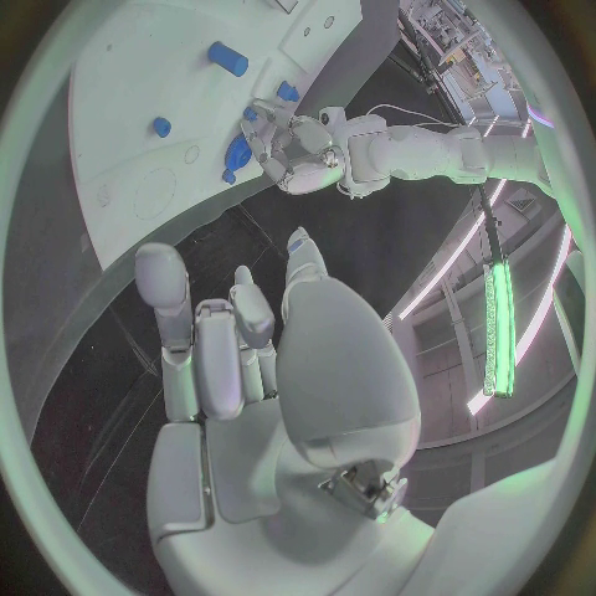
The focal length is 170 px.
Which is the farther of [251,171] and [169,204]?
[251,171]

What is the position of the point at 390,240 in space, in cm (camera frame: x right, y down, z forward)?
(55.8, -25.9, 83.6)

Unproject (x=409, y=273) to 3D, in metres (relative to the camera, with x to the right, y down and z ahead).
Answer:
(0.732, -0.117, 0.896)

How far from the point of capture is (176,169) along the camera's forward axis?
0.164m

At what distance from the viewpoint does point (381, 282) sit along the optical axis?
3.183 feet

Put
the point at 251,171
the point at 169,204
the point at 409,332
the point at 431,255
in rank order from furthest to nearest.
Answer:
the point at 409,332, the point at 431,255, the point at 251,171, the point at 169,204

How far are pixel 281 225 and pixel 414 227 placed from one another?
77.3cm

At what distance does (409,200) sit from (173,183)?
0.991 meters

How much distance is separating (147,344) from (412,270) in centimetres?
144.5

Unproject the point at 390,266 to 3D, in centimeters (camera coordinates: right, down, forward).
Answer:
(59.6, -14.9, 90.7)

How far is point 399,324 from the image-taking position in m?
2.140

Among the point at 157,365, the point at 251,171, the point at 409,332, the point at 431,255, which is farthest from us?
the point at 409,332

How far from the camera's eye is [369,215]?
80.7cm

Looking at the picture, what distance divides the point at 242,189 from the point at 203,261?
50.8cm

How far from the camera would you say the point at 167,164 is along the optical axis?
14.3 centimetres

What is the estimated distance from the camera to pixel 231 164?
241 millimetres

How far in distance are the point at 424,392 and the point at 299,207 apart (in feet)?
9.542

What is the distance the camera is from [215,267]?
2.644 feet

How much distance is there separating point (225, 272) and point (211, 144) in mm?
689

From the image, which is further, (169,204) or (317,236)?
(317,236)

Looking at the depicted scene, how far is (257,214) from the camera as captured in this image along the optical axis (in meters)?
0.958

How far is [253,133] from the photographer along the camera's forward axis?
0.665ft

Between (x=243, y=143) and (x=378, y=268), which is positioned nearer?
(x=243, y=143)
